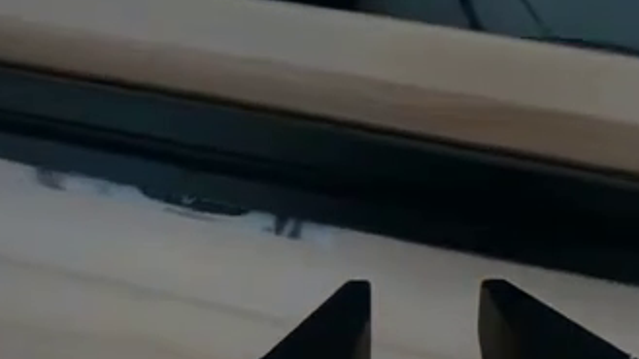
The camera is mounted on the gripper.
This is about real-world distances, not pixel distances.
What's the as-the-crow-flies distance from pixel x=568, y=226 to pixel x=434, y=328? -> 4.8 cm
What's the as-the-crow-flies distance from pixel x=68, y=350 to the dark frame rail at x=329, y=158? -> 10.6 cm
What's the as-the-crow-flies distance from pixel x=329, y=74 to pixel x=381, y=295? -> 5.6 cm
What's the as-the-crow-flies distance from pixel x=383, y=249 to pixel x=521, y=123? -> 4.6 cm
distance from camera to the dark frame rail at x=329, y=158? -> 13.5 cm
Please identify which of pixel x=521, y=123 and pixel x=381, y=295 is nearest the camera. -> pixel x=521, y=123
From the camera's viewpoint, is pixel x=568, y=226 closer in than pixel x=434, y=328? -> yep
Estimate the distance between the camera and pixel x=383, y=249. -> 15.3 cm
